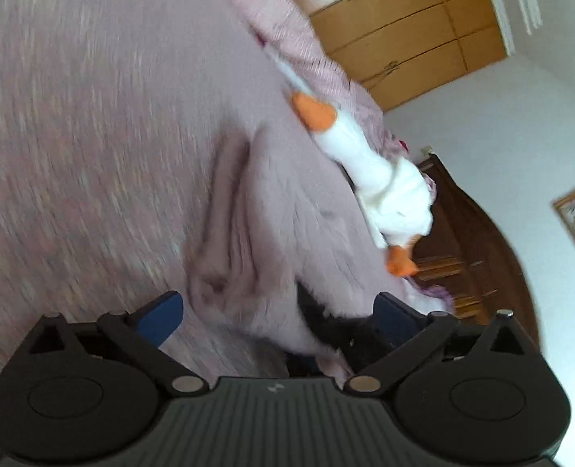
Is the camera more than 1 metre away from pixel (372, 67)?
Yep.
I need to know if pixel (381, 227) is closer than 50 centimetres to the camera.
Nope.
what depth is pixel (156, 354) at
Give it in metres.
Roughly 0.071 metres.
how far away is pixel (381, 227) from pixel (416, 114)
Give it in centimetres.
Roughly 199.4 centimetres.
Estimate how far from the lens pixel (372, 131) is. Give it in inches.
Roughly 49.2 inches.
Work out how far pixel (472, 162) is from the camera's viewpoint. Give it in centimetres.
Roughly 185.5 centimetres.
